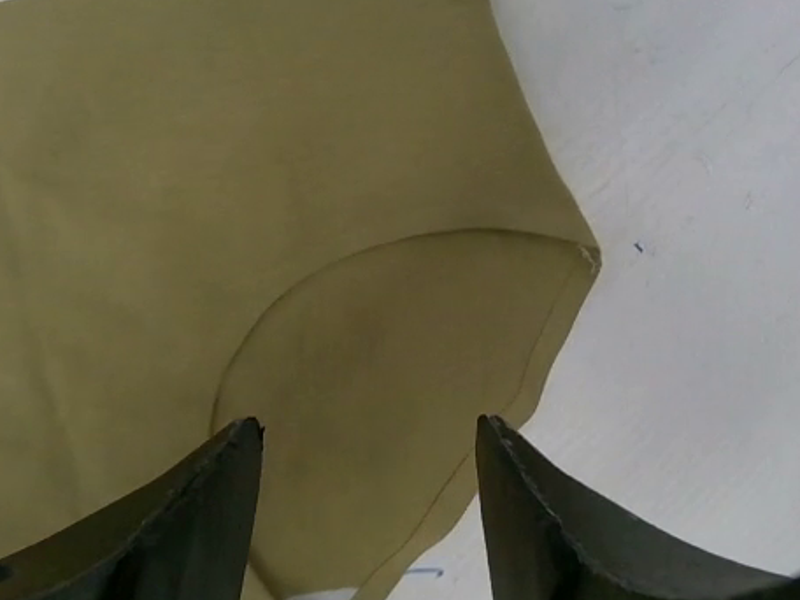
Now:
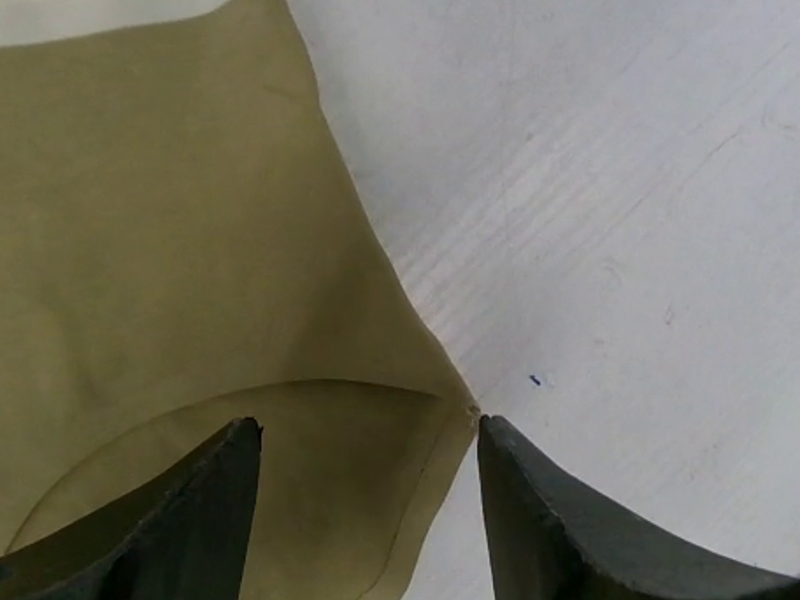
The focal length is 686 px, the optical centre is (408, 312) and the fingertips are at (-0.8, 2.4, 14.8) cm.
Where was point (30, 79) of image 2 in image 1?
out of view
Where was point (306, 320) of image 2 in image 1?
[468, 180]
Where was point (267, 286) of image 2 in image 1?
[440, 154]
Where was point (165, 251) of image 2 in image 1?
[366, 124]
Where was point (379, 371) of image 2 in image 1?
[523, 224]
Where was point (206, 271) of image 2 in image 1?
[394, 140]
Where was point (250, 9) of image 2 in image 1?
out of view
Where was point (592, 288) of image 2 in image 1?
[685, 175]
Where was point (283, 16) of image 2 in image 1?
out of view
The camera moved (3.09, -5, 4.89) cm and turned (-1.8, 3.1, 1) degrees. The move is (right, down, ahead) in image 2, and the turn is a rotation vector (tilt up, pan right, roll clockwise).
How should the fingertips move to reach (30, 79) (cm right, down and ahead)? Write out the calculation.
Same point in image 1: out of view, so can't triangulate
Depth by eye ~ 14.6 cm
Right of the camera = (x - centre x) * depth / focal length = (30 - 408) * 14.6 / 686 = -8.0 cm
Down from the camera = (y - centre y) * depth / focal length = (79 - 312) * 14.6 / 686 = -5.0 cm
Offset = (right, down, depth) - fingertips = (-8.0, -5.0, 14.6) - (-0.8, 2.4, 14.8) = (-7.2, -7.4, -0.2) cm
Between the fingers? no
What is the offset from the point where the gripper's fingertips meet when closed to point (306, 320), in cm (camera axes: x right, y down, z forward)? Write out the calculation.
Same point in image 1: (468, 180)
Lens distortion: small
Without the rotation = (468, 180) rotated by (1.8, -3.1, -1) degrees = (429, 157)
Parallax in y = 157 - 320 = -163 px
Pixels from centre = 157 - 312 = -155 px
Depth = (focal length * move down - pixels from centre * move ahead) / parallax = (686 * (-5) - (-155) * 4.89) / (-163) = (-3430 - (-757.95)) / (-163) = -2672.05 / (-163) = 16.4 cm
Right of the camera = (x - centre x) * depth / focal length = (306 - 408) * 16.4 / 686 = -2.4 cm
Down from the camera = (y - centre y) * depth / focal length = (320 - 312) * 16.4 / 686 = 0.2 cm
Offset = (right, down, depth) - fingertips = (-2.4, 0.2, 16.4) - (-0.8, 2.4, 14.8) = (-1.6, -2.2, 1.6) cm
Between the fingers? no
